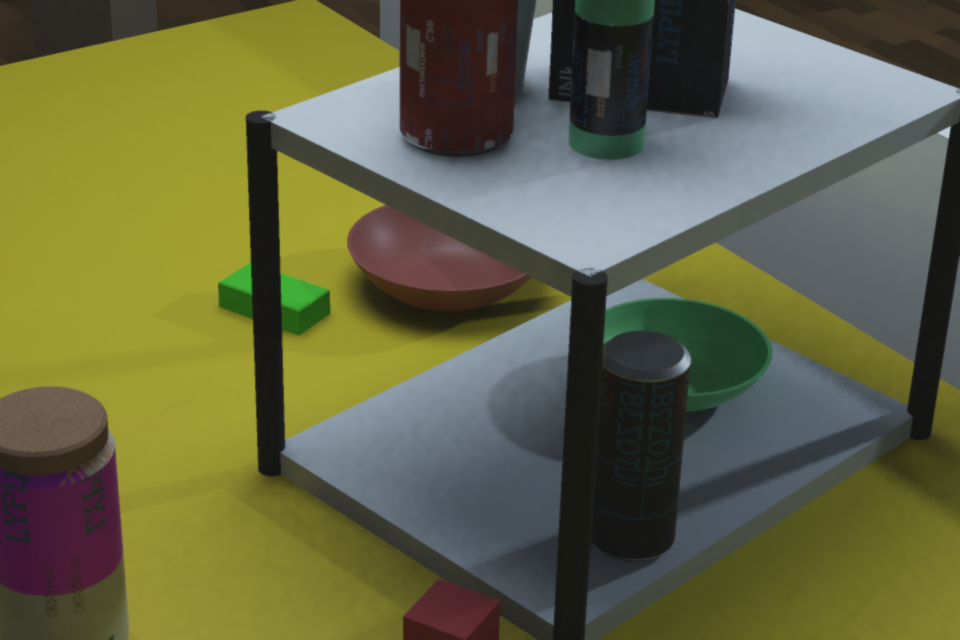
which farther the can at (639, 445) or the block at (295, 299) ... block
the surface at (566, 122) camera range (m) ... 1.21
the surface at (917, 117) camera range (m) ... 1.23
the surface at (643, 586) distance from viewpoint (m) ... 1.21
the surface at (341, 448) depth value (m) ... 1.32
